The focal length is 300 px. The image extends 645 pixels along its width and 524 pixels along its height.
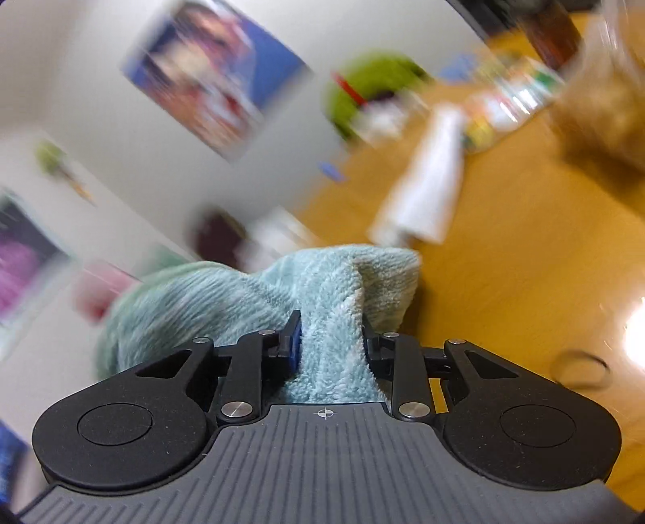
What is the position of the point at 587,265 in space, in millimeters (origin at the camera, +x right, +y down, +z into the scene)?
(144, 1, 124)

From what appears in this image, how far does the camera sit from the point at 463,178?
0.884 ft

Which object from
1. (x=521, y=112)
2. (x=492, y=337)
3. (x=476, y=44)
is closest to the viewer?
(x=492, y=337)

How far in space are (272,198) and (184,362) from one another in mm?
2078

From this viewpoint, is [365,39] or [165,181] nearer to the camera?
[365,39]

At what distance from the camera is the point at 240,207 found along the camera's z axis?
2099 millimetres

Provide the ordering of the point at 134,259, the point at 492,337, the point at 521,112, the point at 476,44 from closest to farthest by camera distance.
the point at 492,337 < the point at 521,112 < the point at 476,44 < the point at 134,259

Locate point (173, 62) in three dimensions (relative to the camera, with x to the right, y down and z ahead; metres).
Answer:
(-1.088, -1.397, 1.539)

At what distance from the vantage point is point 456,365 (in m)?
0.076

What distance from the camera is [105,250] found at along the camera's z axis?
5.361ft

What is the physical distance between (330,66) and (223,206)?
1232 mm

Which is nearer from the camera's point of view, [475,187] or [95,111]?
[475,187]

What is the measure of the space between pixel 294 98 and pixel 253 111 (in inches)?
11.09

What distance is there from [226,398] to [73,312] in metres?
1.833

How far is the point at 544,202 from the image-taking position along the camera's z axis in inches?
6.76

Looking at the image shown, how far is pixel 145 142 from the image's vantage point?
1.817 m

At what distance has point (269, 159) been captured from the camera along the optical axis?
75.85 inches

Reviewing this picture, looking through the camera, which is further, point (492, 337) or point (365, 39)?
point (365, 39)

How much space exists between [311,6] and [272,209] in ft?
4.770

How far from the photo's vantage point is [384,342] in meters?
0.099

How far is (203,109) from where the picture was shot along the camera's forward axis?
1.733 m

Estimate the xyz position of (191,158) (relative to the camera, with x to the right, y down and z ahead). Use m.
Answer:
(-0.992, -0.750, 1.903)

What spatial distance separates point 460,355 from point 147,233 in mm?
2447
